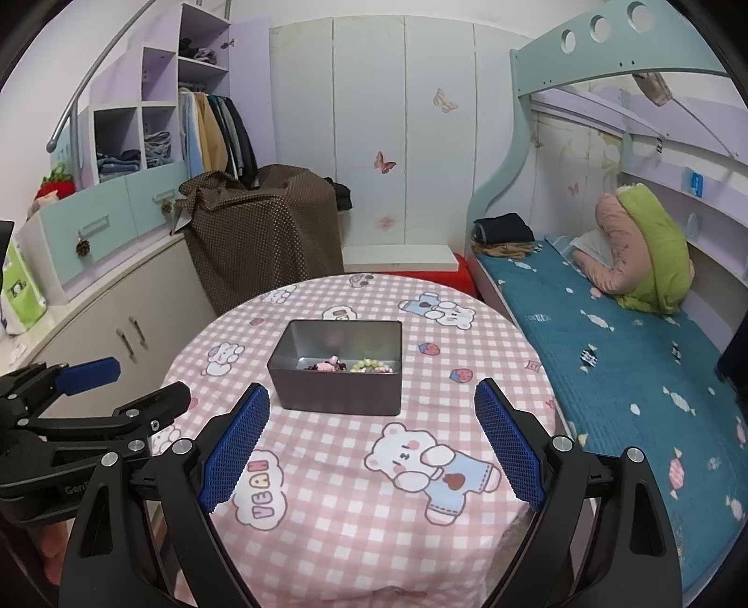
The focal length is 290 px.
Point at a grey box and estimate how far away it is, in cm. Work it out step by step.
Position in the image: (307, 343)
Edges: (333, 413), (335, 320)
Apparent span = sqrt((335 - 333)**2 + (413 - 320)**2) = 93 px
Physical span ~ 11.4 cm
Distance from the camera = focal length * physical span / apparent span = 290 * 11.4 / 93 = 35.5 cm
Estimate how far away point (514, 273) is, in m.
1.245
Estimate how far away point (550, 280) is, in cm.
117.4
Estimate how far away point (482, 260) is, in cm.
141.4
